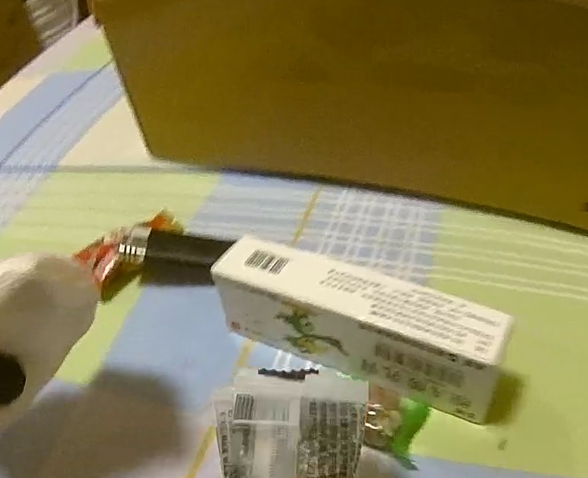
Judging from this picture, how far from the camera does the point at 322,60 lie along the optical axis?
28.3 cm

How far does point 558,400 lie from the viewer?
212 millimetres

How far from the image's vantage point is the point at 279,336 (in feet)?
0.805

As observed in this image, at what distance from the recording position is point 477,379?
0.194 metres

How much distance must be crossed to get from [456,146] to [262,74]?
4.35 inches

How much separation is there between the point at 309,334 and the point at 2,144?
0.391 m

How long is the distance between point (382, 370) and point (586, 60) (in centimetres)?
16.6

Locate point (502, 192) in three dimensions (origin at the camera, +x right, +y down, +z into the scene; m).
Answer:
(0.111, -0.029, 0.291)

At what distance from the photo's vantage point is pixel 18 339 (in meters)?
0.170

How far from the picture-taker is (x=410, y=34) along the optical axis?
25.3cm

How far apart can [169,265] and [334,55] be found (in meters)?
0.137

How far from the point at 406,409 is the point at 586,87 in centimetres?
16.7

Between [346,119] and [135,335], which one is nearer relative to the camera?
[135,335]

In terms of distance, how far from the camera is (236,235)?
0.322 meters

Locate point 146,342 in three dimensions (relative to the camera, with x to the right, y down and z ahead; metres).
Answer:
(-0.072, 0.049, 0.267)

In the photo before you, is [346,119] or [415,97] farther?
[346,119]

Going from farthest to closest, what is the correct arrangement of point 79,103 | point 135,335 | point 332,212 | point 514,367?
point 79,103, point 332,212, point 135,335, point 514,367

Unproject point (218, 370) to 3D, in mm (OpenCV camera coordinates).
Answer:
(-34, 59, 248)

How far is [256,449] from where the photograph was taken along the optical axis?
0.433ft

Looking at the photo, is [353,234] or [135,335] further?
[353,234]

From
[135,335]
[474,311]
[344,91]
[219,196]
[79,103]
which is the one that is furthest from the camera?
[79,103]

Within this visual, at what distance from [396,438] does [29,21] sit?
1.521 meters

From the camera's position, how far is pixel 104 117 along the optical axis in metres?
0.465
